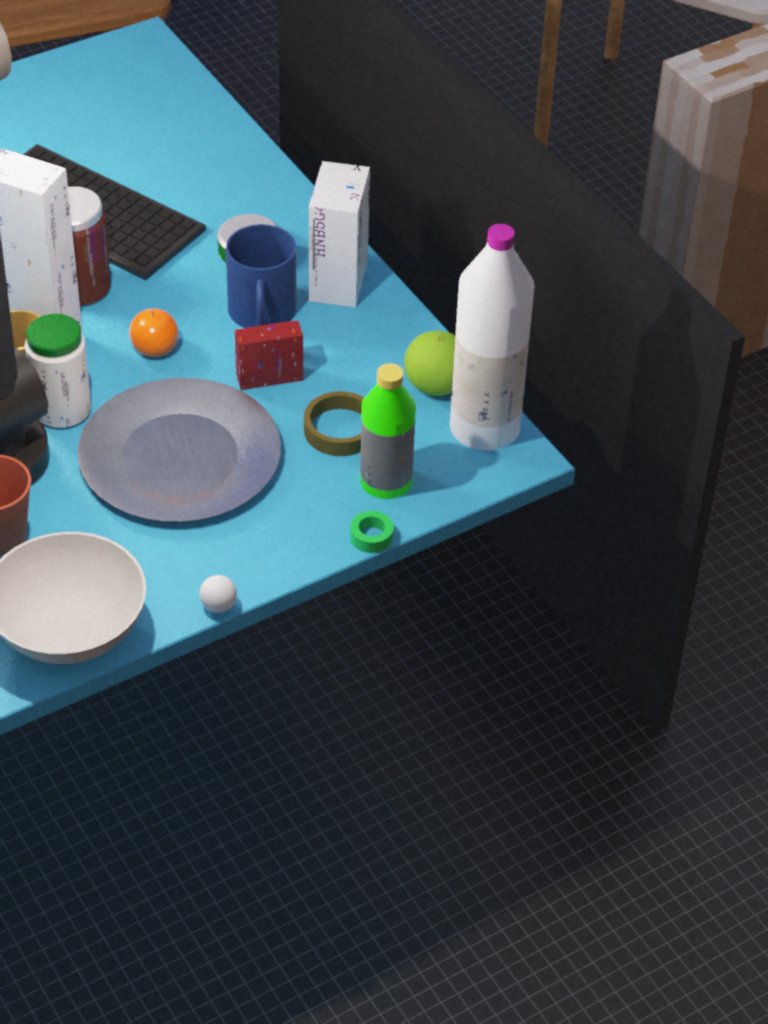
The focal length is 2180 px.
> What's the depth to the box at 338,233? Reply in plain English.
278 cm.
> If you stretched a string from pixel 451,342 straight to the box at 338,233, how long would it be? Reply in plain English.
Around 21 cm, point to point.
> If you stretched a string from pixel 755,748 straight to pixel 275,218, how long would it be? Reply in plain English.
105 cm or so.
> Could you work out the distance between pixel 352,635 and pixel 67,378? Reply in plain English.
86 cm or so.
> Estimate how far pixel 720,196 lies from pixel 40,215 in the physical scene. Reply in plain English.
About 128 cm, straight-line.
> is pixel 67,378 closer than 100 cm to the camera
Write 1 for yes and 0 for no.
0
